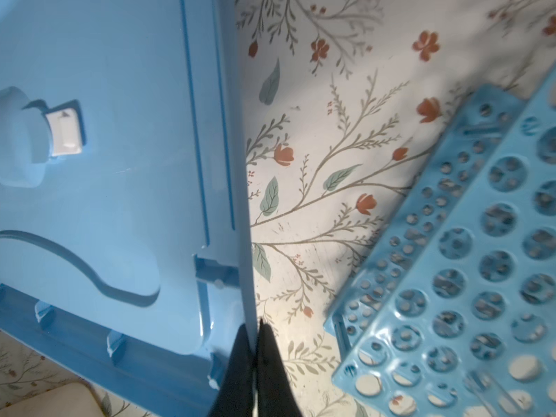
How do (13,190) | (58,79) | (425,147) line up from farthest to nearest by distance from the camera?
(425,147) → (13,190) → (58,79)

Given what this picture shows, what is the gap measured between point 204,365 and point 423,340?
0.127m

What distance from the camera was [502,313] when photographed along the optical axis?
0.142 meters

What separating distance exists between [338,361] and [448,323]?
112mm

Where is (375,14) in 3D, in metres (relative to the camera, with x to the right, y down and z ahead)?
(0.066, -0.124, 0.164)

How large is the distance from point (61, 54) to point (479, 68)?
0.243 meters

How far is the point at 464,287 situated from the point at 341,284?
8.4 cm

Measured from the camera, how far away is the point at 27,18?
3.81 inches

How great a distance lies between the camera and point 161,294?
0.110m

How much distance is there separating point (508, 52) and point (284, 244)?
0.633 feet

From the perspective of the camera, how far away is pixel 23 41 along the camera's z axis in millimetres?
100

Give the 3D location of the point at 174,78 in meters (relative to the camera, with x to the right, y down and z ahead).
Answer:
(-0.039, -0.045, 0.082)

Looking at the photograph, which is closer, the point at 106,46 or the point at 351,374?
the point at 106,46

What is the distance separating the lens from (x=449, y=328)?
0.148m

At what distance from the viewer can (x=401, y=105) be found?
6.87 inches

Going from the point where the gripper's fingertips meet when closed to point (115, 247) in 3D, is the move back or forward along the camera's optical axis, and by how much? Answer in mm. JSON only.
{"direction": "forward", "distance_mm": 18}

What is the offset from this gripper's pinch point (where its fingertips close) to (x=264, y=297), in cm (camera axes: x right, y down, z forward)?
(-0.3, 2.8, 12.1)

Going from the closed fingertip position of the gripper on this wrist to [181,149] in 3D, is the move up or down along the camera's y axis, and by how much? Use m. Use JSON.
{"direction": "up", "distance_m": 0.070}

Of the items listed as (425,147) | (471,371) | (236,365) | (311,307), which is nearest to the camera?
(236,365)

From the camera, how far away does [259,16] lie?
167mm

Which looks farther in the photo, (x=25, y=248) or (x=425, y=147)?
(x=425, y=147)

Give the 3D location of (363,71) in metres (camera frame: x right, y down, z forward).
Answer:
(0.060, -0.092, 0.171)

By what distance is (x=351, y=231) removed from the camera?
196 millimetres

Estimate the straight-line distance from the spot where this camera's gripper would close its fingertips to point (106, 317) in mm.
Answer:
92

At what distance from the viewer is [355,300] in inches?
7.83

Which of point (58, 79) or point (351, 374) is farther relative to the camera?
point (351, 374)
